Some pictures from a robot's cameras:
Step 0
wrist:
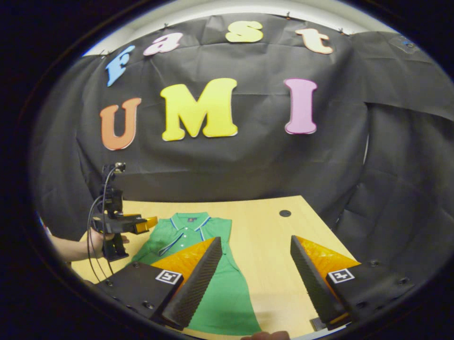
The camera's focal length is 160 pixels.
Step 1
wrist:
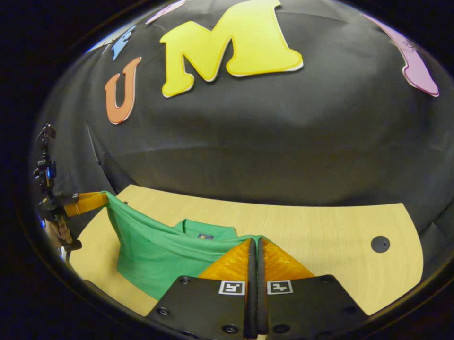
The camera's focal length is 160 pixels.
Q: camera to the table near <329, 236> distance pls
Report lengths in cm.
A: The distance from the camera to the table near <329, 236> comes out to 22.9 cm.
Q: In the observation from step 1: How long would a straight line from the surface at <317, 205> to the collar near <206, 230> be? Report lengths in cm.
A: As the crow flies, the surface at <317, 205> to the collar near <206, 230> is 28.5 cm.
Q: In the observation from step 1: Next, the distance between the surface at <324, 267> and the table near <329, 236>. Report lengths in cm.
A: Measured in 3D, the distance from the surface at <324, 267> to the table near <329, 236> is 8.1 cm.
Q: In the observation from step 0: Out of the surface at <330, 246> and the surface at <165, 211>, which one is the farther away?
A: Of the surface at <330, 246> and the surface at <165, 211>, the one sitting further away is the surface at <165, 211>.
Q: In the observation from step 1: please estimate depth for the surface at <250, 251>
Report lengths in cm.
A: In camera coordinates, the surface at <250, 251> has a depth of 10.6 cm.
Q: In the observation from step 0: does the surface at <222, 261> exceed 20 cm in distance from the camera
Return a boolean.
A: True
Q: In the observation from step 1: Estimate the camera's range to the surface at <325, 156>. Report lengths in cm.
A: The image puts the surface at <325, 156> at a depth of 24.7 cm.
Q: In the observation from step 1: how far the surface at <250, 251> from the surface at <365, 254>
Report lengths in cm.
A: The 3D distance between the surface at <250, 251> and the surface at <365, 254> comes to 26.6 cm.
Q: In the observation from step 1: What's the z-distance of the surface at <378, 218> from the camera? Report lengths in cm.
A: The distance between the lens and the surface at <378, 218> is 20.1 cm.
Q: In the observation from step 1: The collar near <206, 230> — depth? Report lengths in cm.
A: Relative to the camera, the collar near <206, 230> sits at a depth of 33.1 cm.
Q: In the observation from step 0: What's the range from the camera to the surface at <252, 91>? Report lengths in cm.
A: Looking through the camera, the surface at <252, 91> is about 56.2 cm away.
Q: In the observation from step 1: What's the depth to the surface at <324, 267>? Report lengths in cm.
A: The camera is separated from the surface at <324, 267> by 17.3 cm.
